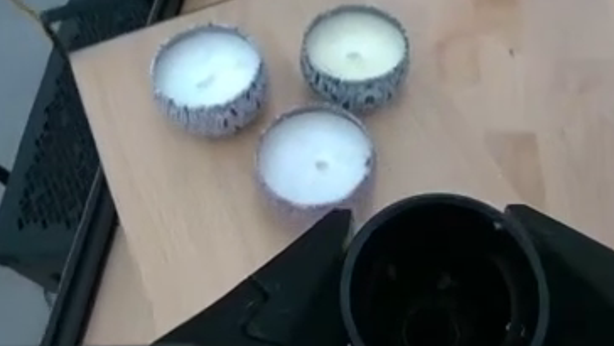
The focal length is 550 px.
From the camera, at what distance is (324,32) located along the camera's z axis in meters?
0.308

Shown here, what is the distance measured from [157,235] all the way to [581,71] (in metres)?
0.419

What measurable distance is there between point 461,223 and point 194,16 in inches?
11.89

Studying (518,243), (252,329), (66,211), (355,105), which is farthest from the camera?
(66,211)

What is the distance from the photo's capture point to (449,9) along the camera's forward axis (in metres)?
0.543

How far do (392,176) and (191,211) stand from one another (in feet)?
0.354

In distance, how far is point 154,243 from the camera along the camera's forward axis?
29.1cm

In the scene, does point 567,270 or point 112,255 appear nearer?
point 567,270

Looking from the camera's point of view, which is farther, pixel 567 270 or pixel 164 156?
pixel 164 156

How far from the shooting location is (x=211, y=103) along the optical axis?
28.7 centimetres

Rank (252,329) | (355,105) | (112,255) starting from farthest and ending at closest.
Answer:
1. (112,255)
2. (355,105)
3. (252,329)

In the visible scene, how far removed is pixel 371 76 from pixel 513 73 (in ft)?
0.896

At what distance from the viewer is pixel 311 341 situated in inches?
2.83

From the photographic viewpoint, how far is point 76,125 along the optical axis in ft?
2.776

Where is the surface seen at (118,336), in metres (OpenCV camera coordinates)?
(-0.132, 0.115, 0.416)

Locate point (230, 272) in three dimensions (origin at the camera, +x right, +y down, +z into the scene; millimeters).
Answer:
(-37, 48, 280)

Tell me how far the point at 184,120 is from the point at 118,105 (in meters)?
0.059

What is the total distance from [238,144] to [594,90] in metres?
0.361

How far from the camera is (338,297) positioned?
0.281 feet

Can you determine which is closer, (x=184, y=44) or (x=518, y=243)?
(x=518, y=243)

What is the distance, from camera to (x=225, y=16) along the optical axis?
0.358m

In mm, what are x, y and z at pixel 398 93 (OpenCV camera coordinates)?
(56, -48, 323)

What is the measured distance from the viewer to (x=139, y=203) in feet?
0.988
